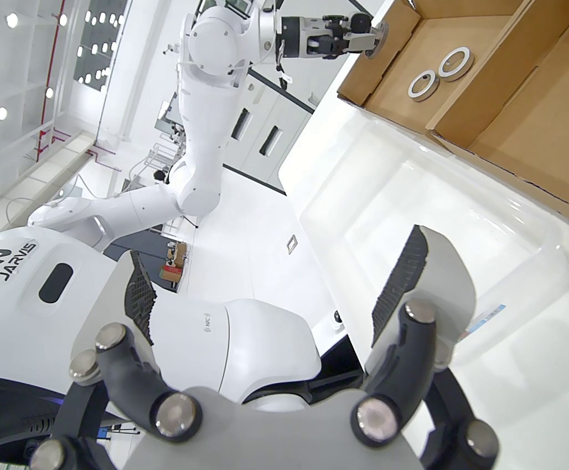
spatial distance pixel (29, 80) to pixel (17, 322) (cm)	655
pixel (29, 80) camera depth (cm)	435
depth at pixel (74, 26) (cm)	451
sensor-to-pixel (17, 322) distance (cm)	29
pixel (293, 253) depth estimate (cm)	219
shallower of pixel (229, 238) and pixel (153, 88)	pixel (229, 238)
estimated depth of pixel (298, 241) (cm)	219
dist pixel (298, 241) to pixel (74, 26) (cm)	602
